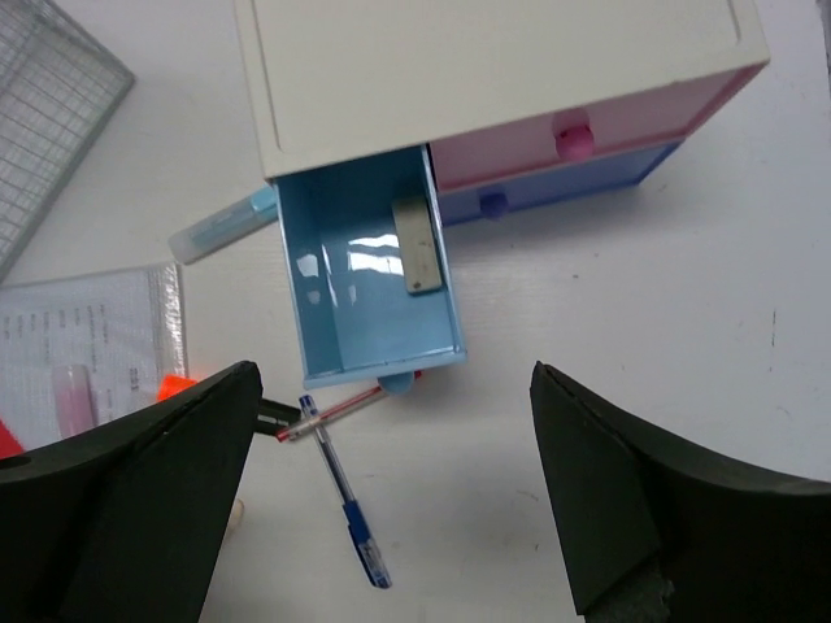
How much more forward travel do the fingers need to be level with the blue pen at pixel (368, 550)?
1.9 cm.
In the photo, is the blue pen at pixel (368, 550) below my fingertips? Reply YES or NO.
YES.
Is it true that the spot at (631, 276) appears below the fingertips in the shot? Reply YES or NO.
NO.
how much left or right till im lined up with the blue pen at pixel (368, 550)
2.8 cm left.
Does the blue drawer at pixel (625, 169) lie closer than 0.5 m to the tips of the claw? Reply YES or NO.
YES.
